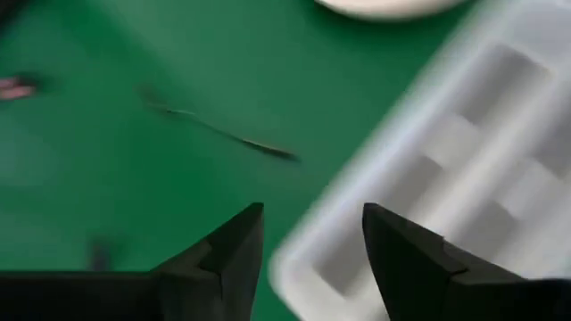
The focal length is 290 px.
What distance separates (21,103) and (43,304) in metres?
0.459

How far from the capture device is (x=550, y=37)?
0.713 ft

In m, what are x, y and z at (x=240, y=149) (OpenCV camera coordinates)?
(-0.043, -0.012, 0.268)

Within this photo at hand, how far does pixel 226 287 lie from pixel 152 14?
0.380 metres

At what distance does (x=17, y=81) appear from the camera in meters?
0.377

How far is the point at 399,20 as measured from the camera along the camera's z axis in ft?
0.849

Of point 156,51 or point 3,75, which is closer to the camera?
point 156,51

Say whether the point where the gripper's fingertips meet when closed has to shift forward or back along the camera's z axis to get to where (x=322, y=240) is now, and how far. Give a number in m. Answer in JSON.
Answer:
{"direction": "forward", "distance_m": 0.118}

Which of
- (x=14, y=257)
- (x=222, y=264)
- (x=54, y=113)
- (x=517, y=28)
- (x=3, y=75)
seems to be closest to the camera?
(x=222, y=264)

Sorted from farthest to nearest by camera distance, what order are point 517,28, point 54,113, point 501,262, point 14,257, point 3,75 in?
1. point 3,75
2. point 54,113
3. point 14,257
4. point 517,28
5. point 501,262

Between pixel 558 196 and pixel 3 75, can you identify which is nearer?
pixel 558 196

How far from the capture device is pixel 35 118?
351mm

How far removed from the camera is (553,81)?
21.0 centimetres

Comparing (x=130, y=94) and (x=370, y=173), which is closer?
(x=370, y=173)

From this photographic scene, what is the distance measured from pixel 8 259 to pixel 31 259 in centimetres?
3.2

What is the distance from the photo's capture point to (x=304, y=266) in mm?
226

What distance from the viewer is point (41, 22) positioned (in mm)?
398

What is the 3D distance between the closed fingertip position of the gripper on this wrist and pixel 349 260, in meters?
0.127

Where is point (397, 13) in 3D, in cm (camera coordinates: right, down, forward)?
(9.0, -12.1, 23.3)

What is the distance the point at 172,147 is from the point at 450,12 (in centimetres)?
28.3

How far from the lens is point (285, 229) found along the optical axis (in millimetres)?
238

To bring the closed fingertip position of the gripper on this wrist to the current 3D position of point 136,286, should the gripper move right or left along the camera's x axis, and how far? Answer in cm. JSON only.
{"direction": "left", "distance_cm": 2.9}

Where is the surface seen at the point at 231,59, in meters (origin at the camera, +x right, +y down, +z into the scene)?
(-0.057, -0.106, 0.297)

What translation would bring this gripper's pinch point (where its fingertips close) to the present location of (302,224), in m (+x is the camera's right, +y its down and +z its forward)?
(0.002, 0.032, 0.126)

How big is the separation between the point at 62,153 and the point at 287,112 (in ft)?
0.871

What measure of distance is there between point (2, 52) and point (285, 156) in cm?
45.0

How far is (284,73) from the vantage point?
276mm
